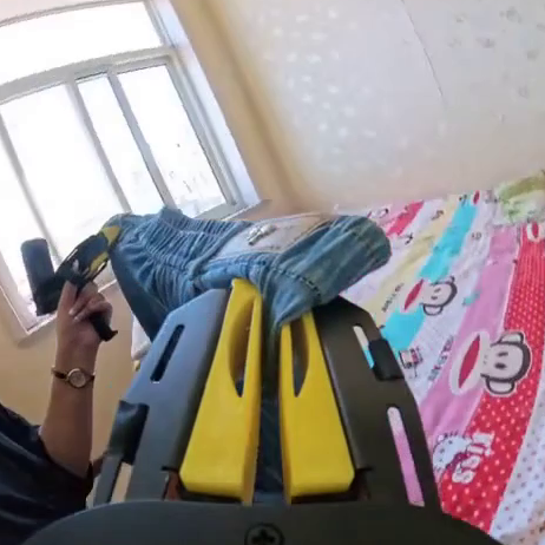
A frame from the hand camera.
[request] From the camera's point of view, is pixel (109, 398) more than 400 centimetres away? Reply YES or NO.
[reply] NO
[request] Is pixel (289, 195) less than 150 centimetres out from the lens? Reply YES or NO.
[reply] NO
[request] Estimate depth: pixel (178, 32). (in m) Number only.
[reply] 2.122
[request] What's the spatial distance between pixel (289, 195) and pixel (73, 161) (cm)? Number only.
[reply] 163.5
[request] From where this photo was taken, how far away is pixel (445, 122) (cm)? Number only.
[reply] 161.4
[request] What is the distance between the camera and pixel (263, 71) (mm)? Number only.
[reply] 2225
